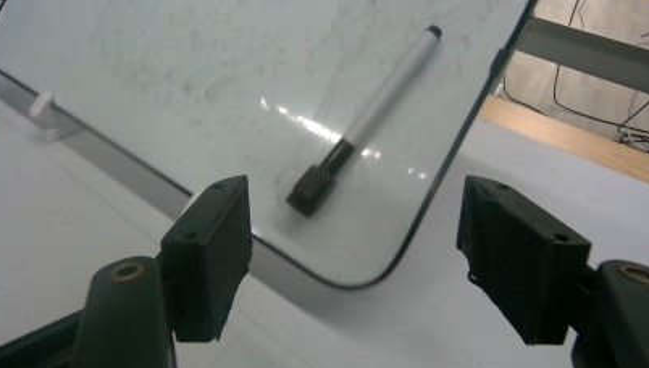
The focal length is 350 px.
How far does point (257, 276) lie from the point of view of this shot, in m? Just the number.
0.217
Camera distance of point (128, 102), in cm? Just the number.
24.5
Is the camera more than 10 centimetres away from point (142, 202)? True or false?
True
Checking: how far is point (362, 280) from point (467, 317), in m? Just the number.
0.079
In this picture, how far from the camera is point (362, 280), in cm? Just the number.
18.0
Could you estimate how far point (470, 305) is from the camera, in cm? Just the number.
21.7
